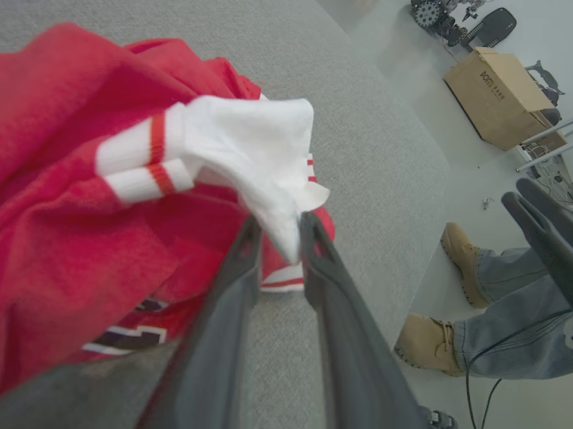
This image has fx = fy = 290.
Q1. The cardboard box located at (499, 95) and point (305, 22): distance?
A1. 197.0cm.

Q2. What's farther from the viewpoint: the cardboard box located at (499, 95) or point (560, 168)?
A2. Point (560, 168).

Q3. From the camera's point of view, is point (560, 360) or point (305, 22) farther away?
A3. Point (560, 360).

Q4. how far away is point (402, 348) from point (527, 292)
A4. 27.7cm.

